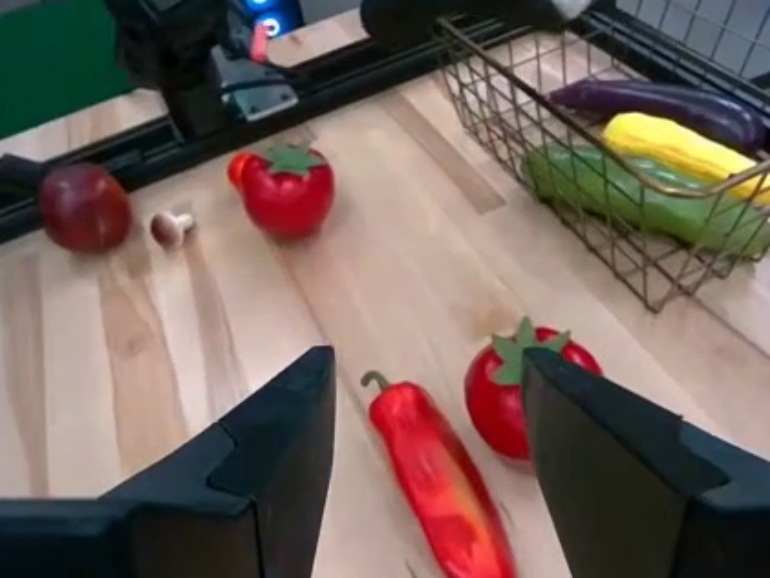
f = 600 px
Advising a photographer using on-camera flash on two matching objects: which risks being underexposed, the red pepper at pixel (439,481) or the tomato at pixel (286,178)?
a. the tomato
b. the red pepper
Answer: a.
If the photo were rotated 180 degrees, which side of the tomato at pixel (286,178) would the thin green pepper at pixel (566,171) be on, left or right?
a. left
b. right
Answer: a.
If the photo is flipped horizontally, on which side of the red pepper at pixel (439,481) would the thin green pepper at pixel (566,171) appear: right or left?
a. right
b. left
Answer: b.
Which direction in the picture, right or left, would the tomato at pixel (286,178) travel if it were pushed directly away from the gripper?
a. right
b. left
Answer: b.
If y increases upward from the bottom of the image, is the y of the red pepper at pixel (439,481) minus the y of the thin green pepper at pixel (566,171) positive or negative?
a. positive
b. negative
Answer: b.
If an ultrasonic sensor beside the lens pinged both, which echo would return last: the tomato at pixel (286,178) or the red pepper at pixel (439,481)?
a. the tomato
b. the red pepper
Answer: a.
